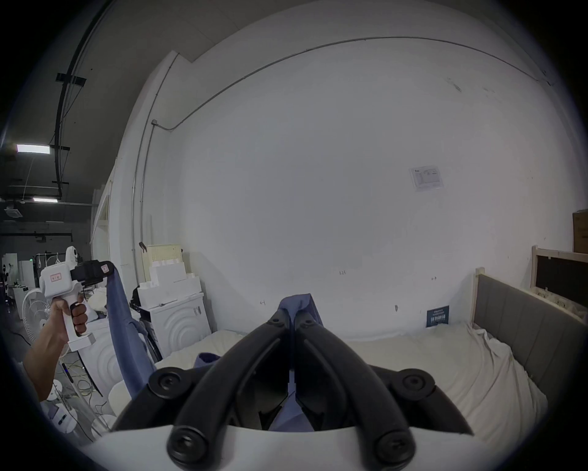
- Tell me how far it is between point (228, 209) and point (279, 125).
[A] 58.0 in [B] 32.7 in
- B
- Which one's nearer, point (308, 172) or point (228, 209)?
[A] point (228, 209) [B] point (308, 172)
- B
- Is point (427, 241) more distant from the camera than 80 in?
[A] Yes [B] No
- B
- What depth does the camera see point (279, 125) at?
[A] 203.7 in [B] 126.7 in [C] 78.8 in [D] 49.0 in
- D
- depth check: point (241, 188) vs point (393, 220), which is farther
[A] point (393, 220) [B] point (241, 188)
- B
- Let me know the depth of point (445, 258).
[A] 68.6 in [B] 32.4 in
- B
- If you stretched a string from point (393, 220) straight to point (445, 258), how long would it be?
[A] 17.4 in [B] 10.2 in
- A
